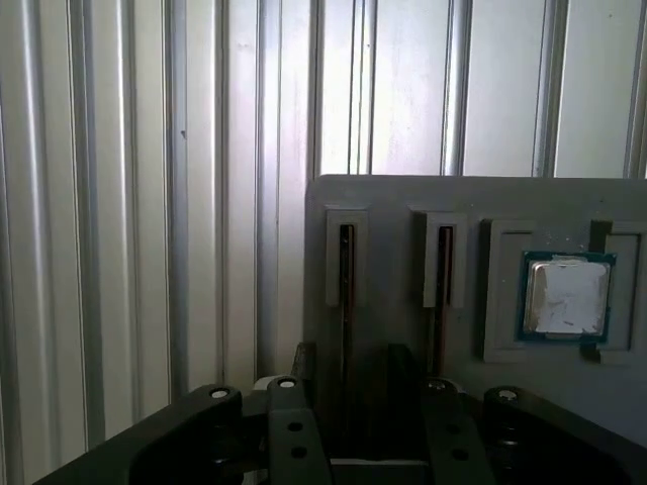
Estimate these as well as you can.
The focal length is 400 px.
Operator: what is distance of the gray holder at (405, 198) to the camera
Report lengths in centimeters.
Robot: roughly 16.5 centimetres
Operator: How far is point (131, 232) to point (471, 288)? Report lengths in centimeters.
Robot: roughly 14.9 centimetres
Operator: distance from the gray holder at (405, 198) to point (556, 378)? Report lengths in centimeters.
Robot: roughly 10.3 centimetres
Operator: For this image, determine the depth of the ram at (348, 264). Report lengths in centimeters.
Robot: roughly 14.7 centimetres
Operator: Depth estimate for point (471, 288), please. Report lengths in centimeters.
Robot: roughly 16.7 centimetres
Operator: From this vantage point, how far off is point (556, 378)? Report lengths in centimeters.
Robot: roughly 17.2 centimetres
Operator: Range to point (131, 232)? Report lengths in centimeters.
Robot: roughly 17.6 centimetres
